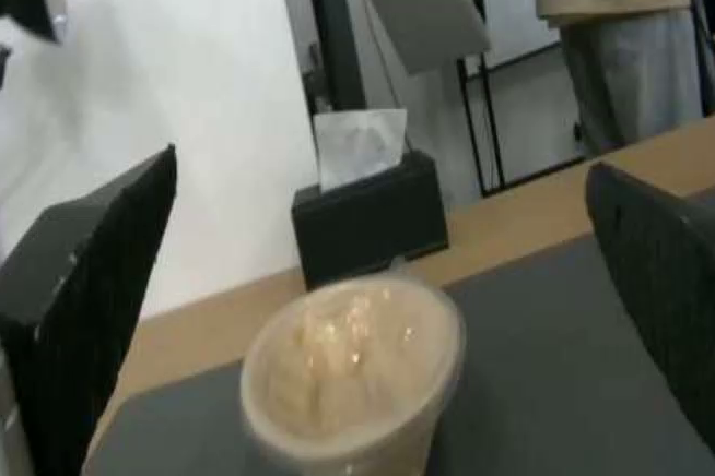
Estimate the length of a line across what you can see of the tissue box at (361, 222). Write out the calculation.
Physical size ≈ 19.4 cm
Opposite edges: (298, 244), (440, 195)
Size in the image = √((440 − 298)² + (244 − 195)²) = 150 px
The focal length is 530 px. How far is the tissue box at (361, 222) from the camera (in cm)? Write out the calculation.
Depth = focal length × physical size / size in the image = 530 × 19.4 / 150 = 68.5 cm
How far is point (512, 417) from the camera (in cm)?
36.7
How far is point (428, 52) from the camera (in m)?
2.08
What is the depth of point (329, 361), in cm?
42.8
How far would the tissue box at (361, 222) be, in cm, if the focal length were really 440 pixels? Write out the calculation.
Depth = focal length × physical size / size in the image = 440 × 19.4 / 150 = 56.9 cm
